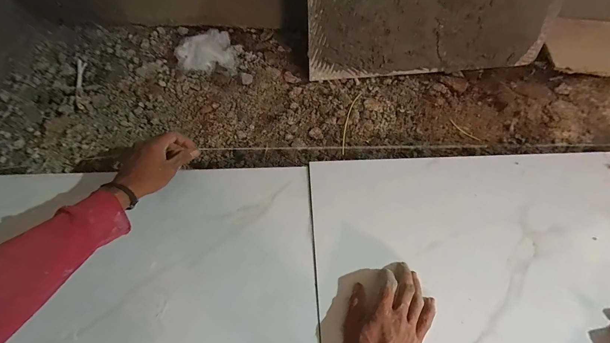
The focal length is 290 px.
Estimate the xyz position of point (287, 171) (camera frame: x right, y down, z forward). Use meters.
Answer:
(-0.033, 0.001, 0.553)

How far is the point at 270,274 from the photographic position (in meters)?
0.47

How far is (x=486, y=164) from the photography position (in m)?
0.57

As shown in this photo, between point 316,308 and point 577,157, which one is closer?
point 316,308

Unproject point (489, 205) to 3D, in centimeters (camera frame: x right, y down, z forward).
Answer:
(33.3, 6.1, 52.4)

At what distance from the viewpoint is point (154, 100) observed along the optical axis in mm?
666

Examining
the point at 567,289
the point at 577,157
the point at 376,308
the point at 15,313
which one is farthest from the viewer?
the point at 577,157

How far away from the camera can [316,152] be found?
2.062 feet

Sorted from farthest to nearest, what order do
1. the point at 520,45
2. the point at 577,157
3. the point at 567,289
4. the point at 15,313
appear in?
the point at 520,45, the point at 577,157, the point at 567,289, the point at 15,313

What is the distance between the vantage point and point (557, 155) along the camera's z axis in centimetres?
57.7

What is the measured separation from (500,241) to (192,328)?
0.51m

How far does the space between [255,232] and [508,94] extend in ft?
2.19

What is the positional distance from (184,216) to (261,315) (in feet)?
0.68

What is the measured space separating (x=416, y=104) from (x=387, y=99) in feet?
0.23

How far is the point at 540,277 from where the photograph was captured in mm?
462

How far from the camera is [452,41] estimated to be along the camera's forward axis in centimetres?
70.1

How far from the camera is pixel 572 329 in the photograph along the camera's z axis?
423 millimetres

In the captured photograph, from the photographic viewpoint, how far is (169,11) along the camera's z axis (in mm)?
875

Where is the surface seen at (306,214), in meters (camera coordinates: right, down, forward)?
(0.003, 0.076, 0.509)

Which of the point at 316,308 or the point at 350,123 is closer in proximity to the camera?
the point at 316,308

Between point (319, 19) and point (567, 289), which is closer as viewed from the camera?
point (567, 289)

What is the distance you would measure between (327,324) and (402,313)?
108mm

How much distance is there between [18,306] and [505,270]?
642mm
